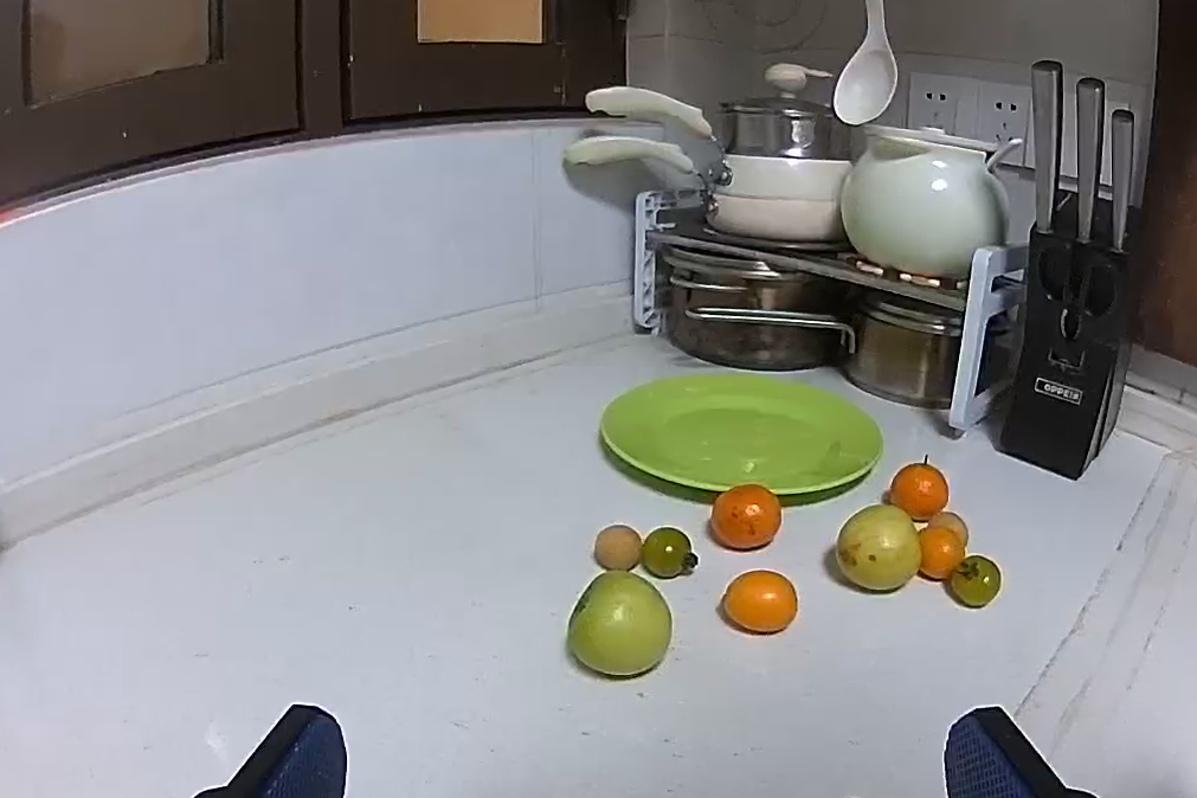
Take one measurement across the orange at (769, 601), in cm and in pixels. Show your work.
Real size ≈ 3.9 cm
Edge pixels: (722, 601), (797, 601)
Apparent size = 797 − 722 = 75 px
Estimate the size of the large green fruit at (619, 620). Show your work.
Real size ≈ 4.9 cm
Edge pixels: (619, 572), (619, 676)
Apparent size = 676 − 572 = 104 px
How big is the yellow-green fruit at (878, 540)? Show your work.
Real size ≈ 4.8 cm
Edge pixels: (878, 504), (878, 590)
Apparent size = 590 − 504 = 86 px
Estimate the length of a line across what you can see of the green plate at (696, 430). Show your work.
Real size ≈ 22.0 cm
Edge pixels: (600, 423), (881, 442)
Apparent size = √((881 − 600)² + (442 − 423)²) = 282 px
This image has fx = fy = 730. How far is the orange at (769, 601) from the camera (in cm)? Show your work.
Depth = focal length × real size ÷ apparent size = 730 × 3.9 ÷ 75 = 38.0 cm
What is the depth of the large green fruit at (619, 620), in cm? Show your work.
Depth = focal length × real size ÷ apparent size = 730 × 4.9 ÷ 104 = 34.4 cm
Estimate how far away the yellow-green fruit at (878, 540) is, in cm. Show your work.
Depth = focal length × real size ÷ apparent size = 730 × 4.8 ÷ 86 = 40.7 cm
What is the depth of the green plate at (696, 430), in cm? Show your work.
Depth = focal length × real size ÷ apparent size = 730 × 22.0 ÷ 282 = 57.0 cm
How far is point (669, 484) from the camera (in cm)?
52.1
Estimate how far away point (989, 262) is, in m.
0.509
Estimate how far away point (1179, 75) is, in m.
0.445
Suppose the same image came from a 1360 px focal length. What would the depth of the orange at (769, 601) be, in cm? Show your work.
Depth = focal length × real size ÷ apparent size = 1360 × 3.9 ÷ 75 = 70.7 cm
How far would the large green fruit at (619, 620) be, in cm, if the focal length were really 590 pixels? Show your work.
Depth = focal length × real size ÷ apparent size = 590 × 4.9 ÷ 104 = 27.8 cm
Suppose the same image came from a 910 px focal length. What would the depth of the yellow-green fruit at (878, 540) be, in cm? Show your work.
Depth = focal length × real size ÷ apparent size = 910 × 4.8 ÷ 86 = 50.8 cm
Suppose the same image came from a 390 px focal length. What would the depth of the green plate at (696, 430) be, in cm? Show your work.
Depth = focal length × real size ÷ apparent size = 390 × 22.0 ÷ 282 = 30.4 cm
